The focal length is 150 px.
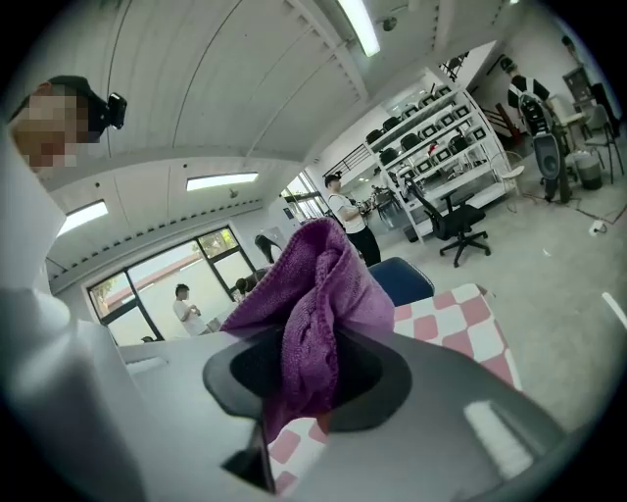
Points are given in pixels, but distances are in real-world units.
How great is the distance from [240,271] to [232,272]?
0.708ft

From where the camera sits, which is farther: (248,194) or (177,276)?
(248,194)

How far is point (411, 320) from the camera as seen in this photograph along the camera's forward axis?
368 millimetres

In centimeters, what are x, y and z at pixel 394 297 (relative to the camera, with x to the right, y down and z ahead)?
(42.9, 25.6, 65.7)

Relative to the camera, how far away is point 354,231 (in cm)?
183.6

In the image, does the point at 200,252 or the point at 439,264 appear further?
the point at 200,252

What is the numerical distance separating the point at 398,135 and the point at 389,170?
0.67 m

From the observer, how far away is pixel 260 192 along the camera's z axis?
415.3 centimetres

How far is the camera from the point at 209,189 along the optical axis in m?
2.59

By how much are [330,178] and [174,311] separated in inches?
147.66

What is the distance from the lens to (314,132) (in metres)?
2.81

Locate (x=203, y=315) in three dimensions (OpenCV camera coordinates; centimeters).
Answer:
(-234.2, 155.1, 274.9)

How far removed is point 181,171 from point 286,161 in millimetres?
2015

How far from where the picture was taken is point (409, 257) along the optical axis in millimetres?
2214

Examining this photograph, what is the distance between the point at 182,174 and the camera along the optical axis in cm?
176.5

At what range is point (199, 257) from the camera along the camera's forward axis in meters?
3.16

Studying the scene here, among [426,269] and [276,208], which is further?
[276,208]

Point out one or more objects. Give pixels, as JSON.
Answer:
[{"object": "cloth", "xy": [318, 303]}]
